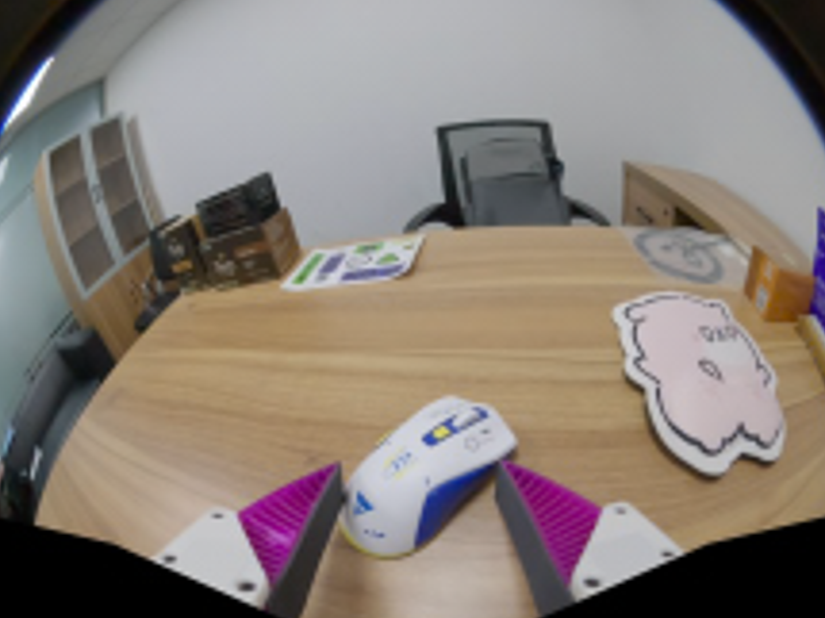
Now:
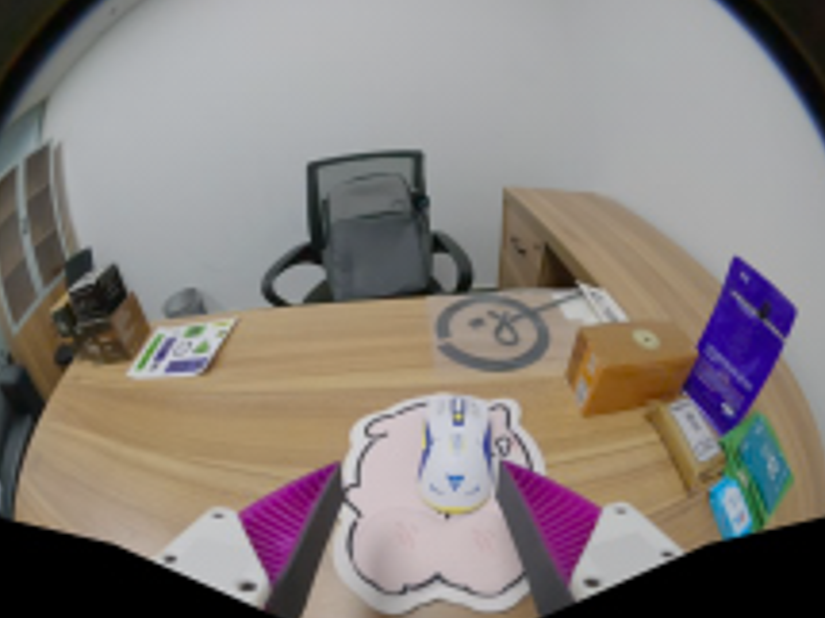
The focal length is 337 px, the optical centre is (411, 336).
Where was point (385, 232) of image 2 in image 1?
[526, 191]
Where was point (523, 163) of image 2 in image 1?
[632, 143]
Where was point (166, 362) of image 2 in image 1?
[339, 273]
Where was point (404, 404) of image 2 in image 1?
[647, 297]
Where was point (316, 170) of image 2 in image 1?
[446, 134]
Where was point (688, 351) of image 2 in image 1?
[812, 275]
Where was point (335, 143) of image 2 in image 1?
[454, 114]
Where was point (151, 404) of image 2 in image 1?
[329, 309]
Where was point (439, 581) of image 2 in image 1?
[741, 434]
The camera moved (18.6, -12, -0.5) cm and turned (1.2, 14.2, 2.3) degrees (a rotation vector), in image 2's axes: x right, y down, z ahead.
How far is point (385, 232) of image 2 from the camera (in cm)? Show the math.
Same point in image 1: (526, 191)
Lens distortion: too large to triangulate
Estimated depth ≈ 105.1 cm
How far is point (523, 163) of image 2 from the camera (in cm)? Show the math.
Same point in image 1: (632, 143)
Lens distortion: too large to triangulate
Estimated depth ≈ 142.1 cm
